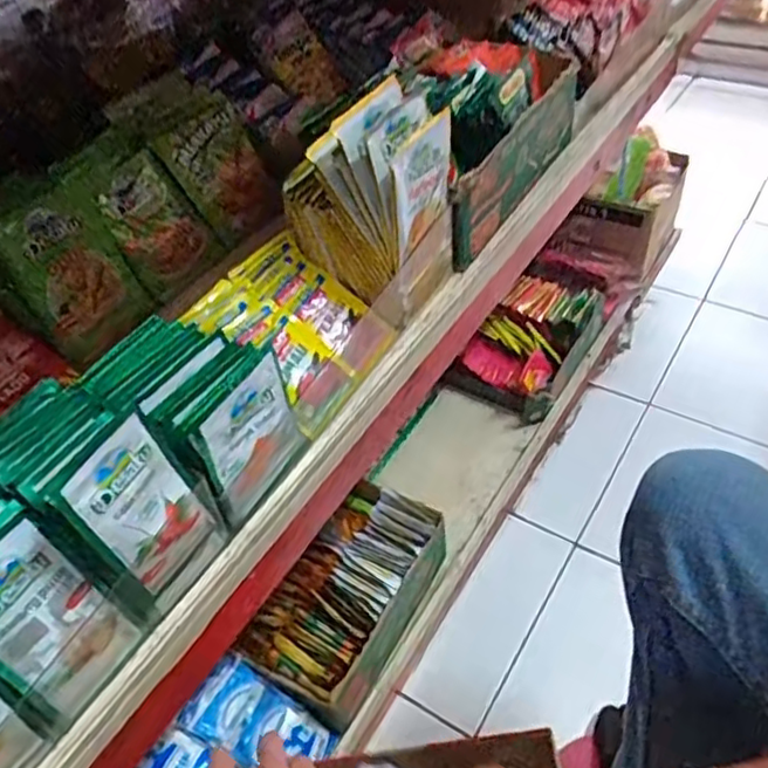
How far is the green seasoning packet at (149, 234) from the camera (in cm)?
62.7
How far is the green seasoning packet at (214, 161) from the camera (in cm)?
67.6
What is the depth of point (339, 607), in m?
0.767
